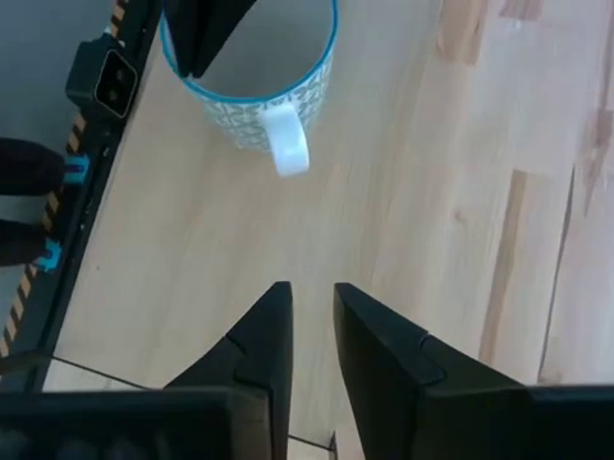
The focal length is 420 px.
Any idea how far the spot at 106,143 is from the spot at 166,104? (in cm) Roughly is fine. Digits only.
8
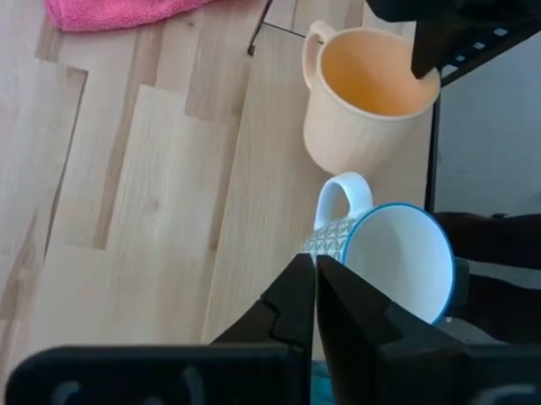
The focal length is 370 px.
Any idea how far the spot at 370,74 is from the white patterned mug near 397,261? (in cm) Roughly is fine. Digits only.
14
